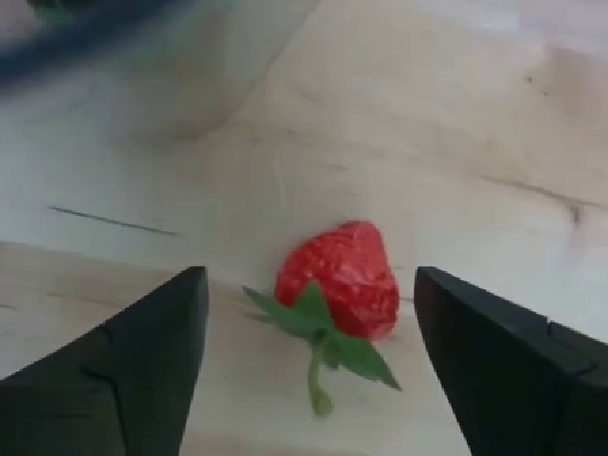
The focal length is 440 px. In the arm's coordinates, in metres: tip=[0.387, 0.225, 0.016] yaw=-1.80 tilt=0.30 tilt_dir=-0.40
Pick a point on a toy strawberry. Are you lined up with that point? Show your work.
Toy strawberry: pixel (342, 281)
Where the gripper would land: (319, 279)
Error right in the picture ≈ 0.005 m
Error up in the picture ≈ -0.001 m
Picture right, in the arm's axes = (cos(yaw), sin(yaw)) = (cos(-1.80), sin(-1.80)) = (-0.227, -0.974)
Picture up, in the arm's axes = (-sin(yaw), cos(yaw)) = (0.974, -0.227)
Move = error right · picture right + error up · picture up = 0.005 · (-0.227, -0.974) + (-0.001) · (0.974, -0.227) = (-0.002, -0.005) m
Target = tip + move = (0.387, 0.225) + (-0.002, -0.005) = (0.385, 0.220) m
Distance to move = √((-0.002)² + (-0.005)²) = 0.005 m
Lined up (within 0.02 m)? 0.005 < 0.02, so yes
